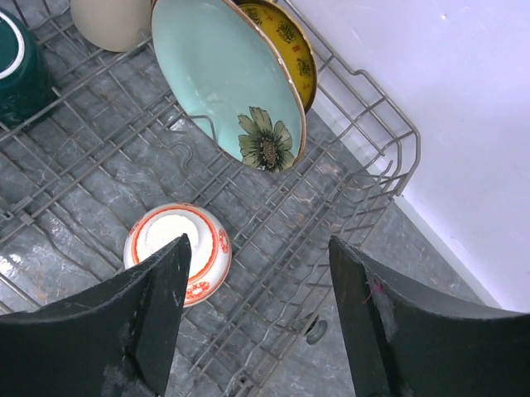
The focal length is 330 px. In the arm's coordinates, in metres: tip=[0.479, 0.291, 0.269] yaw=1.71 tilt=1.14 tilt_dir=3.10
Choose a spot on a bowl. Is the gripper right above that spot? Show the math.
Bowl: at (166, 222)
Going straight down, the gripper lands at: (183, 266)
Gap right in the picture ~ -0.027 m
Gap up in the picture ~ 0.037 m
Picture right, in the arm's axes = (cos(yaw), sin(yaw)) = (cos(1.71), sin(1.71)) = (-0.139, 0.990)
Picture up, in the arm's axes = (-sin(yaw), cos(yaw)) = (-0.990, -0.139)
Move = gap right * picture right + gap up * picture up = -0.027 * (-0.139, 0.990) + 0.037 * (-0.990, -0.139) = (-0.033, -0.032) m
Target = tip + move = (0.479, 0.291) + (-0.033, -0.032) = (0.446, 0.259) m
Length of the move = sqrt((-0.033)**2 + (-0.032)**2) = 0.046 m
Lined up (within 0.02 m)? 0.046 >= 0.02, so no
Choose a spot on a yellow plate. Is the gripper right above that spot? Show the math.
Yellow plate: at (280, 28)
Going straight down, the gripper lands at: (183, 266)
Gap right in the picture ~ 0.069 m
Gap up in the picture ~ 0.239 m
Picture right, in the arm's axes = (cos(yaw), sin(yaw)) = (cos(1.71), sin(1.71)) = (-0.139, 0.990)
Picture up, in the arm's axes = (-sin(yaw), cos(yaw)) = (-0.990, -0.139)
Move = gap right * picture right + gap up * picture up = 0.069 * (-0.139, 0.990) + 0.239 * (-0.990, -0.139) = (-0.246, 0.035) m
Target = tip + move = (0.479, 0.291) + (-0.246, 0.035) = (0.233, 0.326) m
Length of the move = sqrt((-0.246)**2 + 0.035**2) = 0.248 m
Lined up (within 0.02 m)? 0.248 >= 0.02, so no
